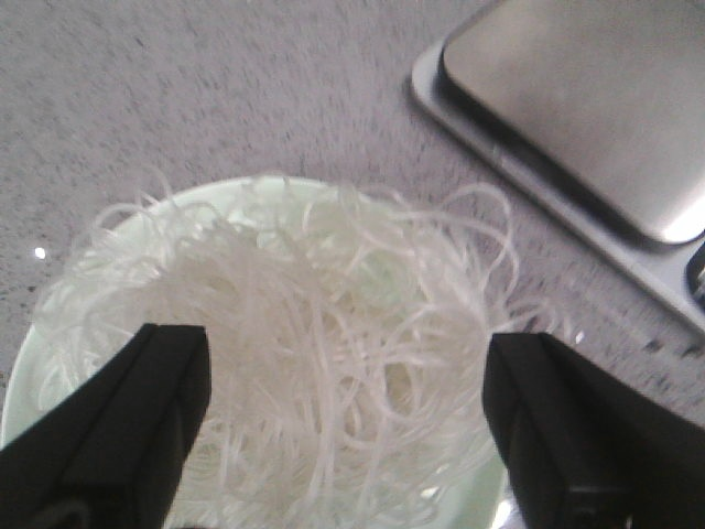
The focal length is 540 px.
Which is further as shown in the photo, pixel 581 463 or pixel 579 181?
pixel 579 181

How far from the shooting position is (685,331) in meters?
0.236

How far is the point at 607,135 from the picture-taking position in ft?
0.759

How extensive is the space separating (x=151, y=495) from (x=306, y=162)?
0.657 feet

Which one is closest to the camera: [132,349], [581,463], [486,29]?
[581,463]

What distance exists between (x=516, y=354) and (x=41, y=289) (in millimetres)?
209

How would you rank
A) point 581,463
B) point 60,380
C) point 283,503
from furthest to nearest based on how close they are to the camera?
1. point 60,380
2. point 283,503
3. point 581,463

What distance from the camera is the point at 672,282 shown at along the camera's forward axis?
9.28 inches

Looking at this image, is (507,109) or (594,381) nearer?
(594,381)

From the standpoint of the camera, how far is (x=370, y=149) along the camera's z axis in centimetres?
26.6

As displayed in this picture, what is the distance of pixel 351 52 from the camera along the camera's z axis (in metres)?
0.290

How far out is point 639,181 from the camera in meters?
0.223

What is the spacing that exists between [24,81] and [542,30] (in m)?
0.255

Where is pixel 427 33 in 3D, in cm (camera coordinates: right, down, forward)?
(4.1, -11.3, 29.7)

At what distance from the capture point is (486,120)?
0.809ft

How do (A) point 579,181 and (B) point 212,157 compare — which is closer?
(A) point 579,181

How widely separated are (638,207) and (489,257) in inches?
2.46

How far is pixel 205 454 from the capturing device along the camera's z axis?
181 millimetres

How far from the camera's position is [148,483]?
7.3 centimetres

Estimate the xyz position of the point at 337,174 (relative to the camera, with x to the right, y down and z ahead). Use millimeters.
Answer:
(-8, -31, 259)

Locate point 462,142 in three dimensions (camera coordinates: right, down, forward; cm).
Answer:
(5.4, -4.8, 26.9)

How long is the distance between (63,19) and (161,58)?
61 mm
